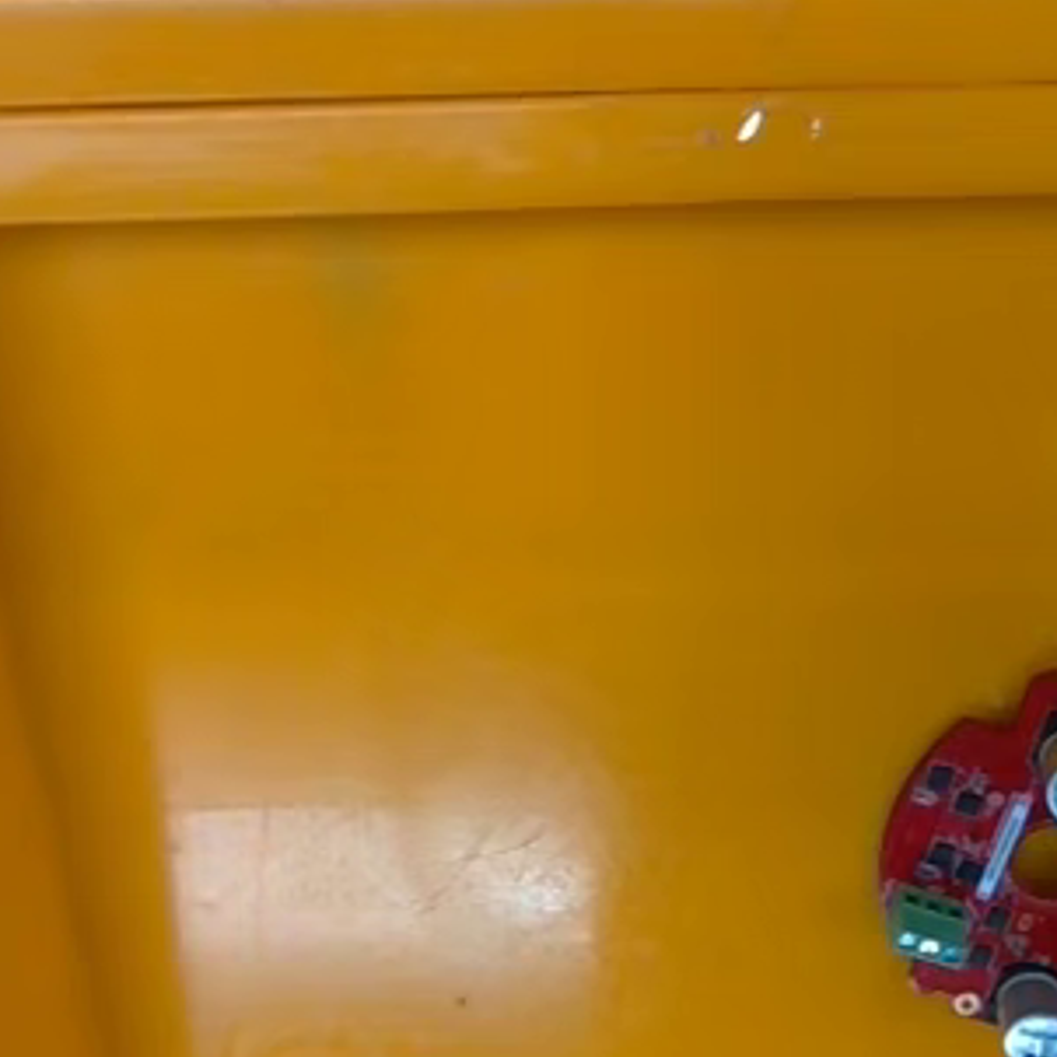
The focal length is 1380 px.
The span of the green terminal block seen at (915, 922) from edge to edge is 1.8 cm.
